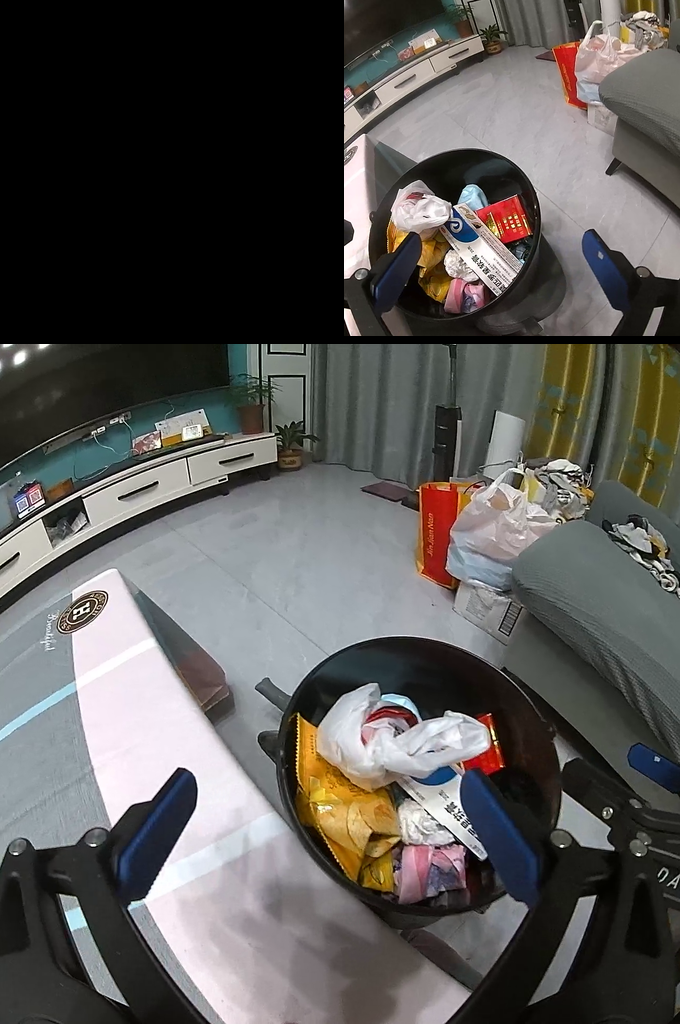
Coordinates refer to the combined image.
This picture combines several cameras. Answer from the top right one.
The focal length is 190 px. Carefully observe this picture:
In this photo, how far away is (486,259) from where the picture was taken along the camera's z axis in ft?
0.680

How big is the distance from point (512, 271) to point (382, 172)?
406mm

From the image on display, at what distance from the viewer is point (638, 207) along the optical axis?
0.559m

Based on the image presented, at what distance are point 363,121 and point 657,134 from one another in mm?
2014

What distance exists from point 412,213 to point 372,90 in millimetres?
1794

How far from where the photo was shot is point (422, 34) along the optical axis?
4.926 ft

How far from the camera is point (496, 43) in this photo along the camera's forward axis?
1950 millimetres

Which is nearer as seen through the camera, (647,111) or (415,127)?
(647,111)

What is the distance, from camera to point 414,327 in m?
0.134

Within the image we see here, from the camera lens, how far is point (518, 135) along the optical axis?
0.928 meters

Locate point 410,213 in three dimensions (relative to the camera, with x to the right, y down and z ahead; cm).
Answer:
(-10.7, 4.7, 18.0)

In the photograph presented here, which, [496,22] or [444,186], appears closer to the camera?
[444,186]

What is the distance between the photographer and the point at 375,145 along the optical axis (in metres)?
0.470

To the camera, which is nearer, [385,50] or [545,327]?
[545,327]

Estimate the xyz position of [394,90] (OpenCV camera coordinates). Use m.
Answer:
(-1.071, -0.740, 1.441)

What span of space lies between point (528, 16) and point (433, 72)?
1246 mm

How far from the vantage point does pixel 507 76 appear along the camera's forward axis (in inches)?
58.19
